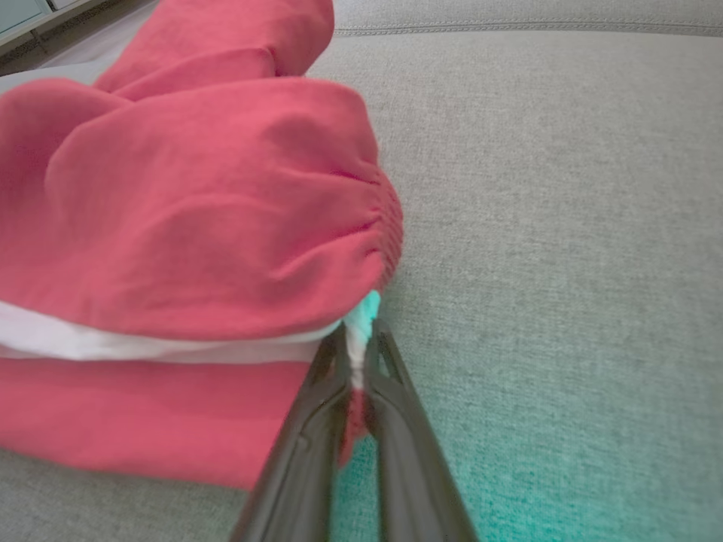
<question>Out of the surface at x=250, y=446 and the surface at x=500, y=356, which one is the farther away?
A: the surface at x=500, y=356 B: the surface at x=250, y=446</question>
<answer>A</answer>
<question>The surface at x=719, y=479 — depth?
A: 9 centimeters B: 19 centimeters</question>
<answer>A</answer>
<question>For this image, determine the depth of the surface at x=681, y=408.
A: 19 centimeters B: 5 centimeters C: 10 centimeters</question>
<answer>C</answer>
<question>I need to know which is nearer the camera, the surface at x=461, y=28 or the surface at x=379, y=410.
A: the surface at x=379, y=410 B: the surface at x=461, y=28</question>
<answer>A</answer>
<question>What's the range from the camera to the surface at x=546, y=86?
A: 21 centimeters B: 15 centimeters</question>
<answer>A</answer>
<question>Estimate the real-world distance between the surface at x=379, y=410 and the surface at x=681, y=408.
A: 22 centimeters B: 34 centimeters C: 9 centimeters D: 14 centimeters</question>
<answer>C</answer>
